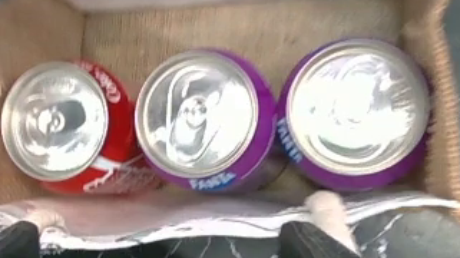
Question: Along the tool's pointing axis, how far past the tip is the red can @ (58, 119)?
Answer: Close to 9.9 centimeters.

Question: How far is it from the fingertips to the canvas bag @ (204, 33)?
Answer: Looks like 23.6 centimeters.

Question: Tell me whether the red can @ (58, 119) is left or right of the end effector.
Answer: My answer: left.

